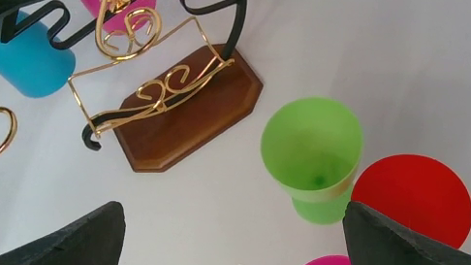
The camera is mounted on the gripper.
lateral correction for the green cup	right
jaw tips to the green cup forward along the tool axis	16.7 cm
